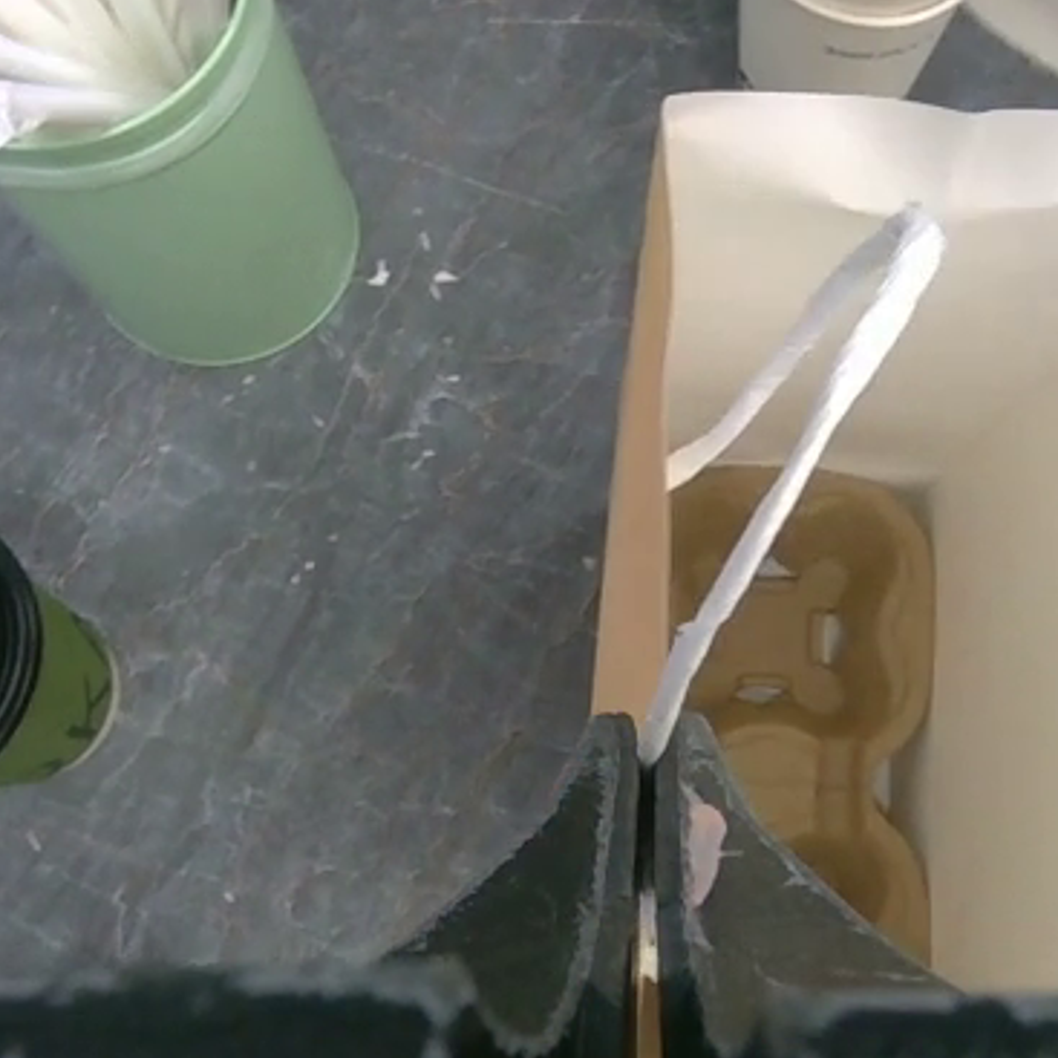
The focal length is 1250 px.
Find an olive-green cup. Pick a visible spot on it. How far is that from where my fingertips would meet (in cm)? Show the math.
Where the fingertips would meet: pixel (649, 736), depth: about 14.9 cm
Olive-green cup: pixel (191, 209), depth: about 37.5 cm
Forward = object depth - fingertip depth = 37.5 - 14.9 = 22.6 cm
Right of the fingertips: about -14.1 cm
Down from the fingertips: about -13.1 cm
Total distance = sqrt(forward^2 + right^2 + down^2) = sqrt(22.6^2 + (-14.1)^2 + (-13.1)^2) = 29.7 cm
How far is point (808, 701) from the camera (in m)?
0.412
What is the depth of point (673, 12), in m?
0.521
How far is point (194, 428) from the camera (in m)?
0.473
